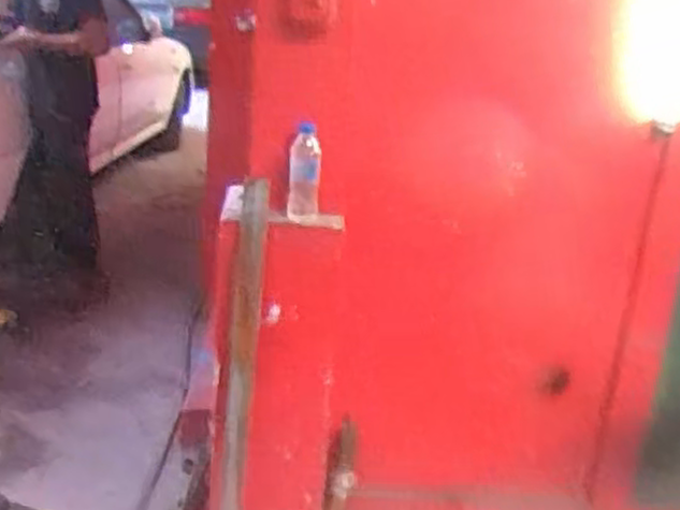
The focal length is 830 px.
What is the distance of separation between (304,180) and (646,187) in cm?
75.5

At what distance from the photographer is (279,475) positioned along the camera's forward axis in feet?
5.947

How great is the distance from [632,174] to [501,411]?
607 mm

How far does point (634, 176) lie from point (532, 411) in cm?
56.9

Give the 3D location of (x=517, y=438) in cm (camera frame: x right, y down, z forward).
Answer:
(40.3, 41.8, 187.5)

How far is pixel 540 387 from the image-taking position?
185.8 centimetres

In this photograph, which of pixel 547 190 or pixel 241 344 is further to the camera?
pixel 547 190

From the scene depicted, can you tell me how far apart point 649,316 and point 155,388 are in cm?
169.8

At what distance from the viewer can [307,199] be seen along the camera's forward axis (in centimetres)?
153.7

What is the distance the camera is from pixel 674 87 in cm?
161.8

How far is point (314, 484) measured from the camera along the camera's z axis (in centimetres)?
179.2

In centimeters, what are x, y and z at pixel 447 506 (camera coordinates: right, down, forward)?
(24.3, 56.7, 186.4)

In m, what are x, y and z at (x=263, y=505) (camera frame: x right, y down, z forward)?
(-0.164, 0.541, 1.789)

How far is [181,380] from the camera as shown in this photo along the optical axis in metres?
2.842

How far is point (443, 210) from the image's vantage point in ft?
6.426

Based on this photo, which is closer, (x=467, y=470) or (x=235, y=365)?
(x=235, y=365)

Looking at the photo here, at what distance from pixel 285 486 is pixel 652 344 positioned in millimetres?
876

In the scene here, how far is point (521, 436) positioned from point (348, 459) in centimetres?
40.2

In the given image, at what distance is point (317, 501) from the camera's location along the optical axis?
1787 millimetres

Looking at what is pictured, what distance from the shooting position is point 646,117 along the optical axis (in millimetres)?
1651

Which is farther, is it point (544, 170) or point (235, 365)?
point (544, 170)
